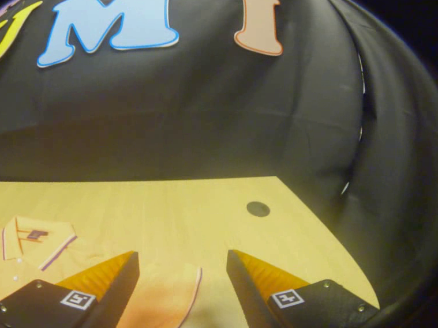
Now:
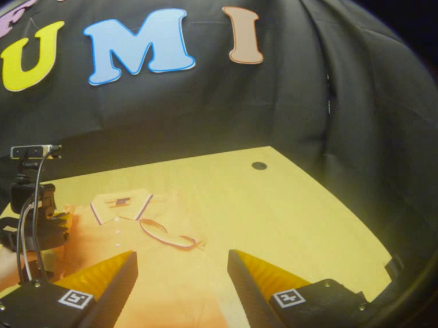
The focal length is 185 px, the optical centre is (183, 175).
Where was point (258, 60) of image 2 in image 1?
[275, 51]
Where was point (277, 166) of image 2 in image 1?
[282, 212]
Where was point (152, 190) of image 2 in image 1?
[79, 229]
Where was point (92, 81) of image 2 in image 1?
[40, 62]
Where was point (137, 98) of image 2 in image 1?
[87, 85]
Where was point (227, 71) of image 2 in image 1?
[228, 58]
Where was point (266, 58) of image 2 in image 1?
[287, 52]
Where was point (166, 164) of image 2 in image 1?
[117, 186]
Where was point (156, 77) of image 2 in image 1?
[119, 57]
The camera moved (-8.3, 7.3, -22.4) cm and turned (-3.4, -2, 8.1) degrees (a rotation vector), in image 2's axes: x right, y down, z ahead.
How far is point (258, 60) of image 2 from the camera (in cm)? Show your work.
Same point in image 1: (275, 51)
Lens distortion: too large to triangulate
Estimated depth ~ 50.3 cm
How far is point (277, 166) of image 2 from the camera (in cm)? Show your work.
Same point in image 1: (282, 212)
Lens distortion: too large to triangulate
Estimated depth ~ 58.2 cm
